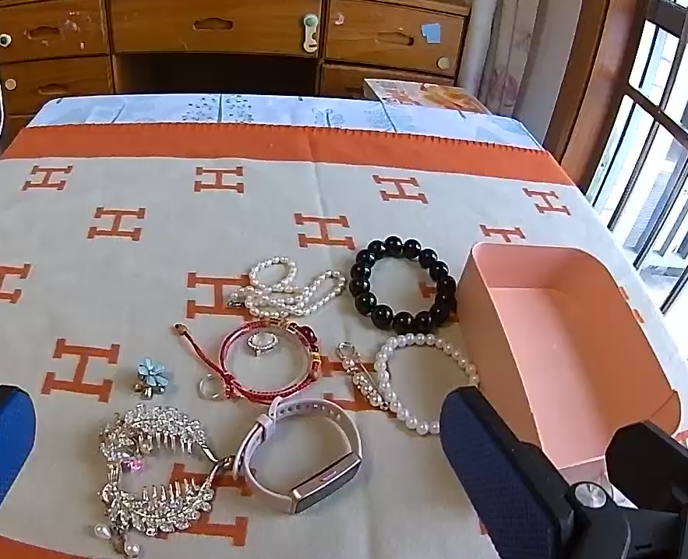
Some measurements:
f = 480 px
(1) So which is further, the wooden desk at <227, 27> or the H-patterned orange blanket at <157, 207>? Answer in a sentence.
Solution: Of the wooden desk at <227, 27> and the H-patterned orange blanket at <157, 207>, the more remote from the camera is the wooden desk.
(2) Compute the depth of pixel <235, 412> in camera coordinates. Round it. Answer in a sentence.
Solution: The distance between the lens and pixel <235, 412> is 10 inches.
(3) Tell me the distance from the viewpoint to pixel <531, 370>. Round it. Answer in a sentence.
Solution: In camera coordinates, pixel <531, 370> has a depth of 13 inches.
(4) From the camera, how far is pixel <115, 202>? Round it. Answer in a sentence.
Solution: Pixel <115, 202> lies at roughly 15 inches from the camera.
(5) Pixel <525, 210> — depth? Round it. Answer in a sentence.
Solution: Relative to the camera, pixel <525, 210> sits at a depth of 19 inches.
